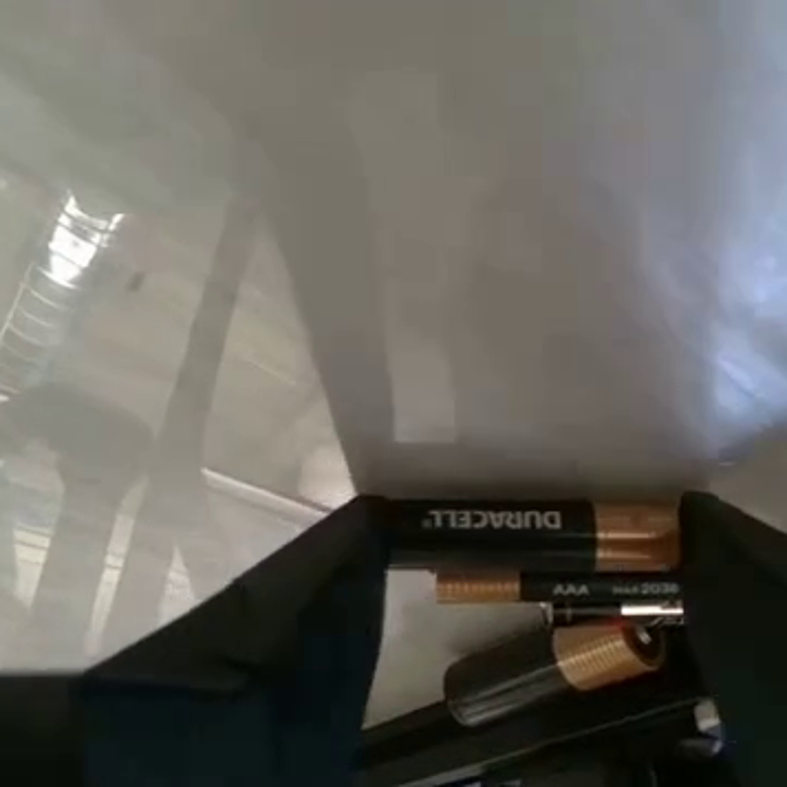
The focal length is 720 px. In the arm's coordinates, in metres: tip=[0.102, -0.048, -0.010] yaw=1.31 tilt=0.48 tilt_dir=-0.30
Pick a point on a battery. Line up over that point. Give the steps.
Battery: at (525, 523)
Going straight down, the gripper lands at: (534, 516)
Error right in the image ≈ -0.001 m
Error up in the image ≈ 0.002 m
Image right, in the arm's axes = (cos(yaw), sin(yaw)) = (cos(1.31), sin(1.31)) = (0.258, 0.966)
Image up, in the arm's axes = (-sin(yaw), cos(yaw)) = (-0.966, 0.258)
Move = error right × image right + error up × image up = -0.001 × (0.258, 0.966) + 0.002 × (-0.966, 0.258) = (-0.002, 0.000) m
Goal = tip + move = (0.102, -0.048) + (-0.002, 0.000) = (0.100, -0.048) m
Distance to move = √((-0.002)² + 0.000²) = 0.002 m
Lined up before moving (within 0.02 m)? 0.002 < 0.02, so yes
